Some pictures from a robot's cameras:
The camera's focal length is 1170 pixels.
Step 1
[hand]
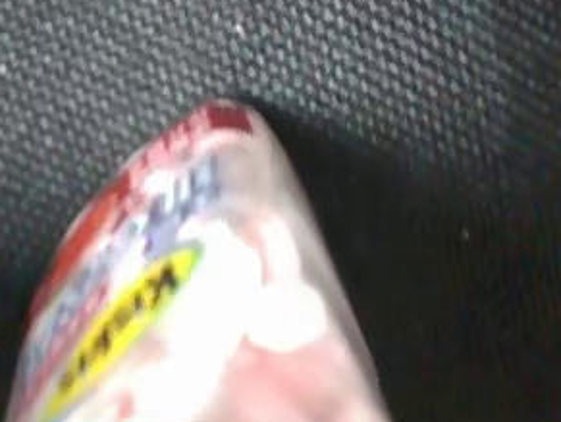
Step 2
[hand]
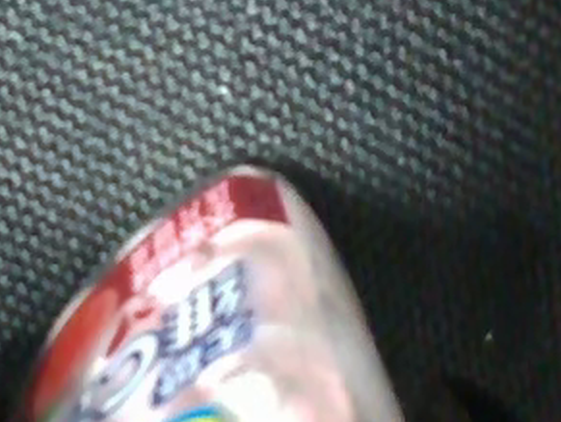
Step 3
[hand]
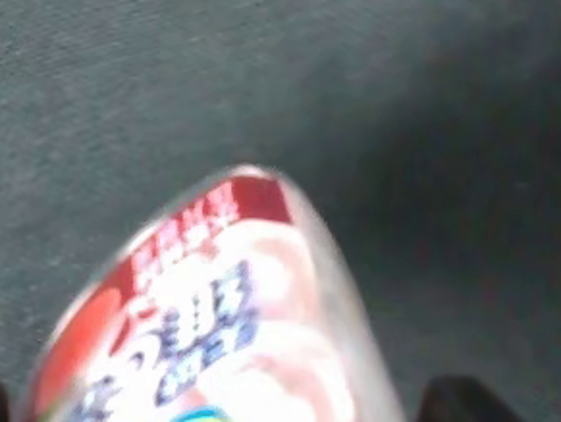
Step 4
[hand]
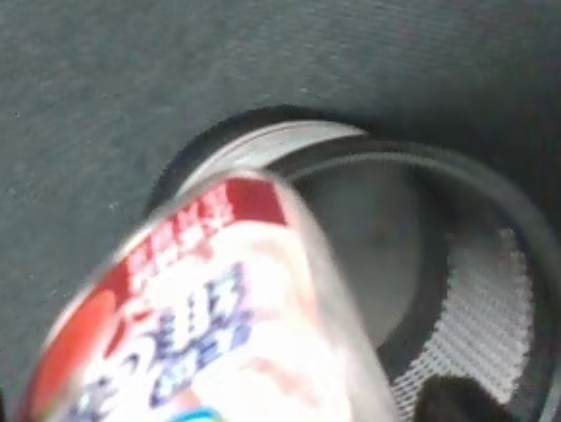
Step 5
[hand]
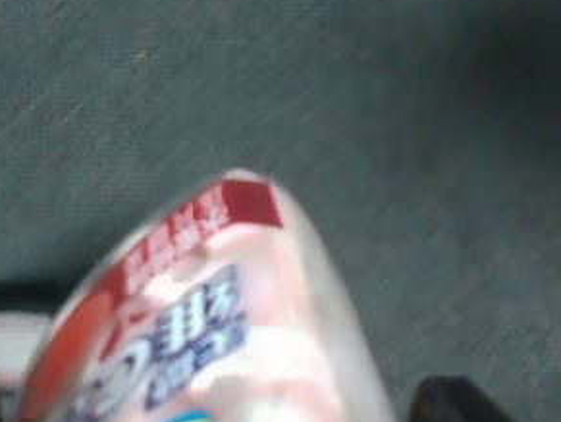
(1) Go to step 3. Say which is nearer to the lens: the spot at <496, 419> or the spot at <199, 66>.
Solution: the spot at <496, 419>
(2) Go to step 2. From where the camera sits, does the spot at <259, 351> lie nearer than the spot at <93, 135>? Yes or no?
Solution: yes
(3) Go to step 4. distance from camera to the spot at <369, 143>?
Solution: 25.7 cm
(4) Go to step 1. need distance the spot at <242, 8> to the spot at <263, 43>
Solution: 0.5 cm
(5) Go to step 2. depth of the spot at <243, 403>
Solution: 9.2 cm
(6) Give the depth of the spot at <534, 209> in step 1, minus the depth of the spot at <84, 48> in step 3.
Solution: -10.2 cm
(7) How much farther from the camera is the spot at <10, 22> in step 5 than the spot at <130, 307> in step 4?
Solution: 19.1 cm
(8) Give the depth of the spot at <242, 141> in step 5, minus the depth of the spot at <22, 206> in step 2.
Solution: 19.8 cm
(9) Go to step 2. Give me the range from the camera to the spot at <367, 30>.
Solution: 11.8 cm
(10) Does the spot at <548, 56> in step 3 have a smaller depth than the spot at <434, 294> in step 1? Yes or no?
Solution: no
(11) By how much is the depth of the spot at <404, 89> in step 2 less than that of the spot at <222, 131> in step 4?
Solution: 19.8 cm
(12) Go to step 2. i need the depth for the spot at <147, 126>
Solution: 11.9 cm
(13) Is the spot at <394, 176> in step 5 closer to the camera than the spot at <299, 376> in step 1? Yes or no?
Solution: no
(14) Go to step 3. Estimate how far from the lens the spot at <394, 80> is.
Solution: 27.8 cm
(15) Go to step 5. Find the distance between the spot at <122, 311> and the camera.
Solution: 11.1 cm
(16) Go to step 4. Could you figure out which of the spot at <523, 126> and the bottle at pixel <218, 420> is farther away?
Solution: the spot at <523, 126>
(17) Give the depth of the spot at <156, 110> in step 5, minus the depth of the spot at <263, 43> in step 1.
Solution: 16.5 cm
